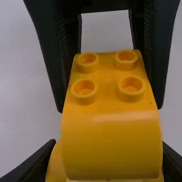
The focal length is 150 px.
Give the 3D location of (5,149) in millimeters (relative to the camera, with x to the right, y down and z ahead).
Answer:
(-64, 44, 114)

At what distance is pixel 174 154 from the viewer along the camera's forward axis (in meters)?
0.07

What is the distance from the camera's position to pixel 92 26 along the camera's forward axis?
205mm

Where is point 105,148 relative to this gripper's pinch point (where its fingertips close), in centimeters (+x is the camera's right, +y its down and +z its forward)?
(-0.4, -1.7, -4.7)

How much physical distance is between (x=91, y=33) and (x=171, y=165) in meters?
0.18

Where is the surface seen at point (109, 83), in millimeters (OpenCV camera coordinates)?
(7, -3, 57)

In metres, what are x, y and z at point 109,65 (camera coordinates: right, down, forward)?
(0.008, -0.011, 0.063)

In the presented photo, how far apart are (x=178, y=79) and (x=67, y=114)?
129 mm

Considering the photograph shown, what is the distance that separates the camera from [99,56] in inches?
2.67

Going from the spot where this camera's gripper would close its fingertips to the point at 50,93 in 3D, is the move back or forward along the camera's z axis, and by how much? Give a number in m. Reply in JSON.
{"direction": "forward", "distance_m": 0.047}

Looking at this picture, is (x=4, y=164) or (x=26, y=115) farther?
(x=26, y=115)

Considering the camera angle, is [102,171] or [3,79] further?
[3,79]

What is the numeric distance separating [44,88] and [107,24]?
0.13m

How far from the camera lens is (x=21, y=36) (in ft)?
0.67

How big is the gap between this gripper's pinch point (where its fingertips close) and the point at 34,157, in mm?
42

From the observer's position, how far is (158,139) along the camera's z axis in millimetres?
45

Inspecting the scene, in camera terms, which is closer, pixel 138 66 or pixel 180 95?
pixel 138 66

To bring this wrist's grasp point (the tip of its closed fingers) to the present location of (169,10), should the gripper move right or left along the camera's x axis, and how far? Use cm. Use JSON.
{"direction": "right", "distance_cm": 1.8}

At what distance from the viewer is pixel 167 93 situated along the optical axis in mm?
130

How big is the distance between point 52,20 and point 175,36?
0.18 m

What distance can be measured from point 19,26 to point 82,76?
0.672 ft

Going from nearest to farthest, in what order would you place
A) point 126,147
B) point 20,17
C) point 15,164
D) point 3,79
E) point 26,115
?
point 126,147 < point 15,164 < point 26,115 < point 3,79 < point 20,17

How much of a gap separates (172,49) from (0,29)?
23.1cm

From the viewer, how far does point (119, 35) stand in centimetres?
18.8

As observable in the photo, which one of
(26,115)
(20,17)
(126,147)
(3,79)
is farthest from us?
(20,17)

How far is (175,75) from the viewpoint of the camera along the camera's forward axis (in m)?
0.14

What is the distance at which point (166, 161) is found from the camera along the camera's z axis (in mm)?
61
